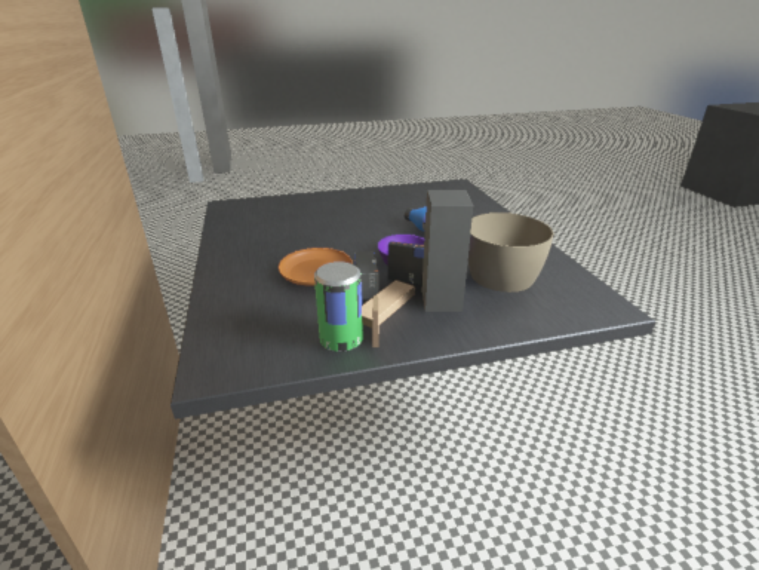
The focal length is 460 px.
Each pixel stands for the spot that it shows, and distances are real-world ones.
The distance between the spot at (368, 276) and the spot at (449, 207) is 19.4 centimetres.
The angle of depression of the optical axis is 31°.
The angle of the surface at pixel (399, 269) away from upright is 0°.
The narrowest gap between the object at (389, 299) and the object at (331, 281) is 1.9 centimetres.
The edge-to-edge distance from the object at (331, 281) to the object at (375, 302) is 1.6 centimetres.
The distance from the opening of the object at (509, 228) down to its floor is 9.6 centimetres.
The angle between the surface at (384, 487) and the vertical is 90°.
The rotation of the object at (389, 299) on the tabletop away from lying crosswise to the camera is 56°.
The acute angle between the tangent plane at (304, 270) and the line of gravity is 90°.
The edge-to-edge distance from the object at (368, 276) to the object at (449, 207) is 7.8 centimetres.
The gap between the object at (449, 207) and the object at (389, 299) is 1.4 centimetres.
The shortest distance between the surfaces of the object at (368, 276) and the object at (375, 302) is 9.8 centimetres.
